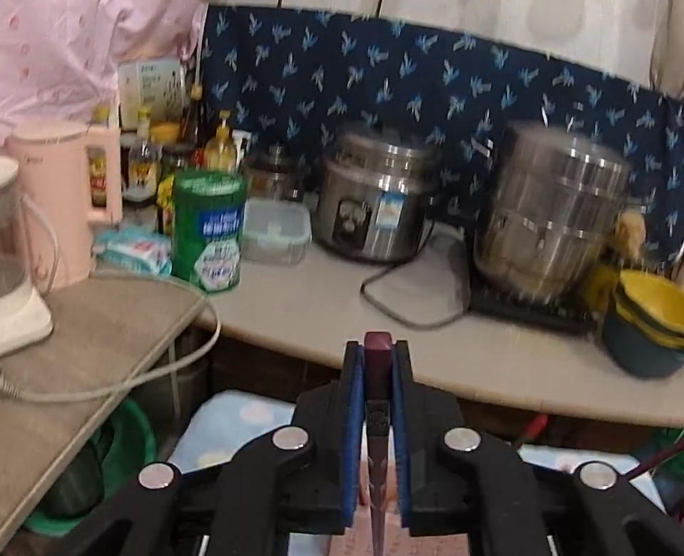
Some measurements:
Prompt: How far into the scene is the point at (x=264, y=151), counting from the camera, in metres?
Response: 1.139

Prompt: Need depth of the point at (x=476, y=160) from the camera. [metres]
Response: 1.079

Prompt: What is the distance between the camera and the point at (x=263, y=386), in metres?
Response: 0.898

